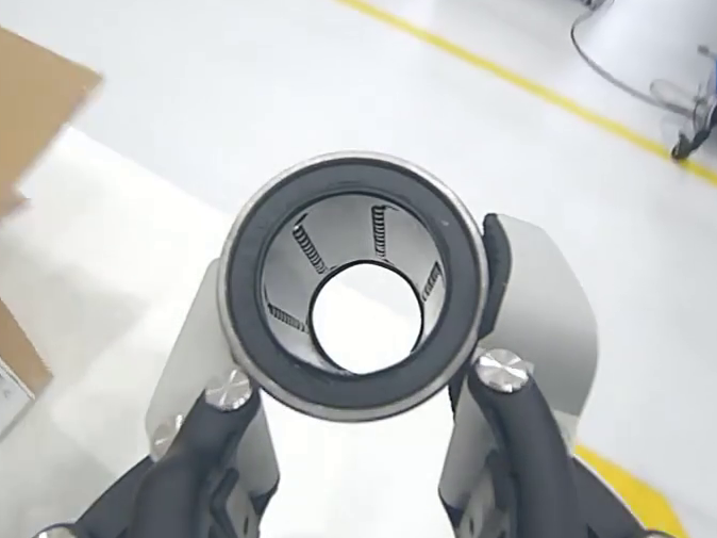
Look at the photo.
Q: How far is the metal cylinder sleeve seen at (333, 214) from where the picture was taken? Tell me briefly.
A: In camera coordinates, the metal cylinder sleeve seen at (333, 214) has a depth of 104 mm.
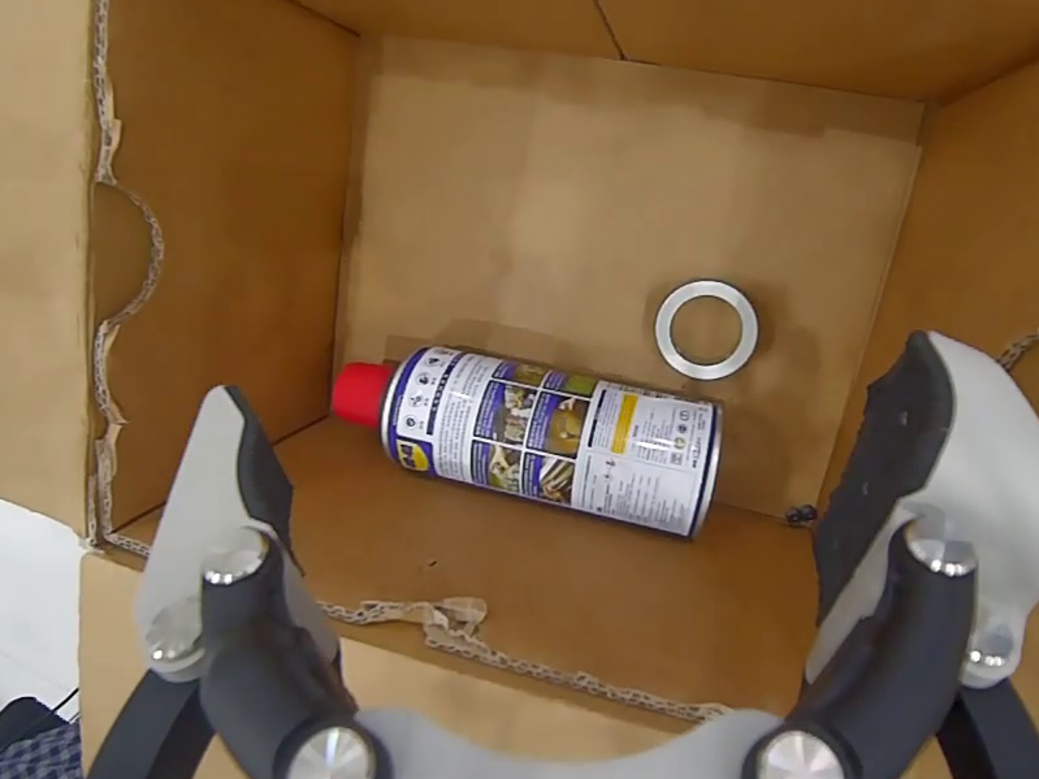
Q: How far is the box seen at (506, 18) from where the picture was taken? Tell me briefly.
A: In camera coordinates, the box seen at (506, 18) has a depth of 258 mm.
